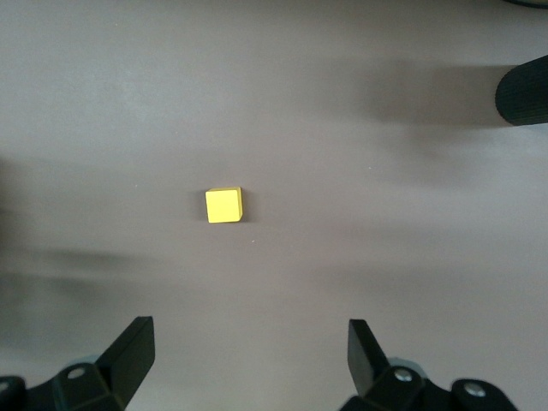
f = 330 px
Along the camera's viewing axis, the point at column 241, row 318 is 60.2 cm out.
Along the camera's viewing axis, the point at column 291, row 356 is 61.4 cm out.
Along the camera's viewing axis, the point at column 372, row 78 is 52.8 cm out.
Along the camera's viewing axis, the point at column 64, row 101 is 53.8 cm out.
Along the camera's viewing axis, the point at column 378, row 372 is 11.5 cm out.
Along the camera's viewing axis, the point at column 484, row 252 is 57.6 cm out.
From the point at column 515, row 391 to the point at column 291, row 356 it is 42.9 cm.
